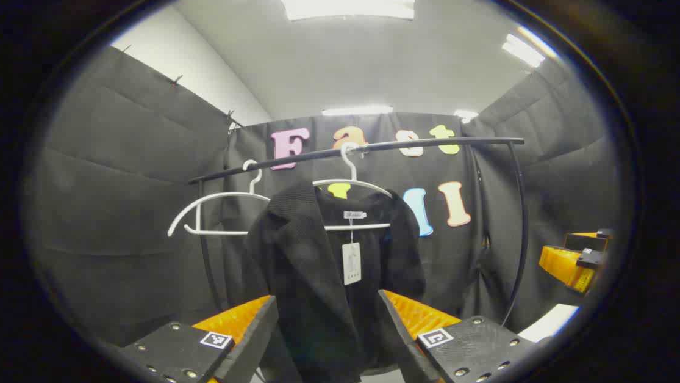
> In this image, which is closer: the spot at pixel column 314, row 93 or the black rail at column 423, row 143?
The black rail at column 423, row 143
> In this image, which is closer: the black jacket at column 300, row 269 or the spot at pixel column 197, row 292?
The black jacket at column 300, row 269
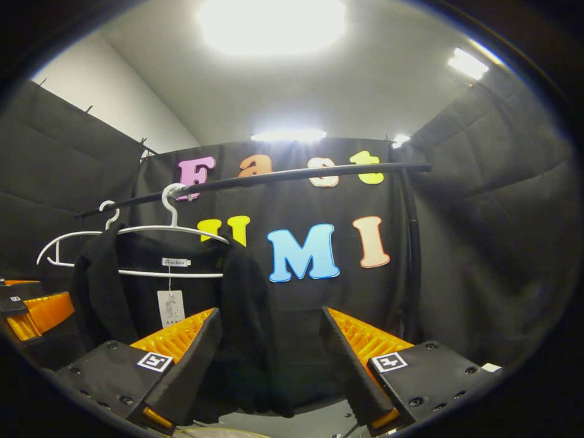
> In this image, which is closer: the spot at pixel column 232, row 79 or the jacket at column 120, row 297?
The jacket at column 120, row 297
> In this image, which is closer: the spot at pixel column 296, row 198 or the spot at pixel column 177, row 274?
The spot at pixel column 177, row 274
